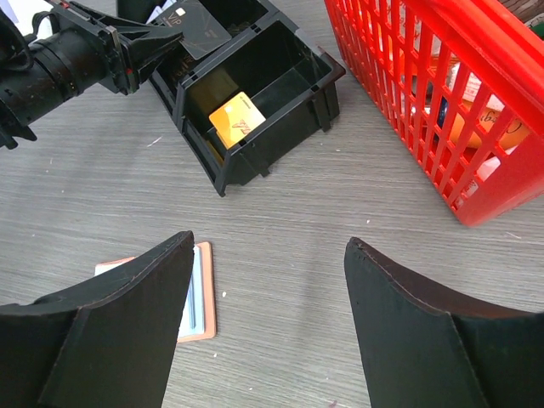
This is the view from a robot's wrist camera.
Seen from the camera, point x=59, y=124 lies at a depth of twenty-one inches.
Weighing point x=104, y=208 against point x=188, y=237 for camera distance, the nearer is point x=188, y=237.
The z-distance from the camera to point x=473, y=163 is eight inches.
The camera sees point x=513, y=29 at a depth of four inches.
